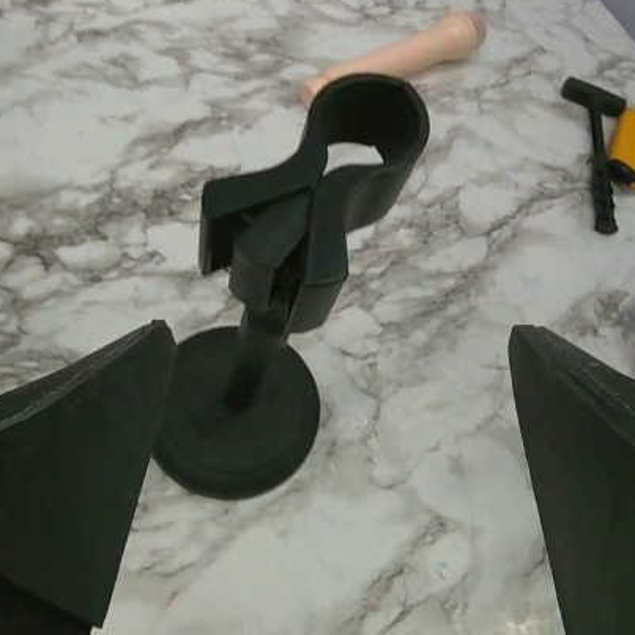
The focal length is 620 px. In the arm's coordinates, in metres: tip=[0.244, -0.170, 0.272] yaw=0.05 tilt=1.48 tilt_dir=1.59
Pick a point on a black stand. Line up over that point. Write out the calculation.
Black stand: pixel (285, 249)
Spot straight below the gripper: (219, 541)
Error right in the image ≈ -0.012 m (as if seen from straight overhead; perspective puts the point's pixel right of the landing spot)
Error up in the image ≈ 0.044 m
Image right, in the arm's axes = (cos(yaw), sin(yaw)) = (cos(0.05), sin(0.05)) = (0.999, 0.050)
Image up, in the arm's axes = (-sin(yaw), cos(yaw)) = (-0.050, 0.999)
Move = error right * image right + error up * image up = -0.012 * (0.999, 0.050) + 0.044 * (-0.050, 0.999) = (-0.014, 0.043) m
Target = tip + move = (0.244, -0.170) + (-0.014, 0.043) = (0.230, -0.127) m
Length of the move = sqrt((-0.014)^2 + 0.043^2) = 0.045 m
Lined up before moving (within 0.02 m)? 0.045 >= 0.02, so no
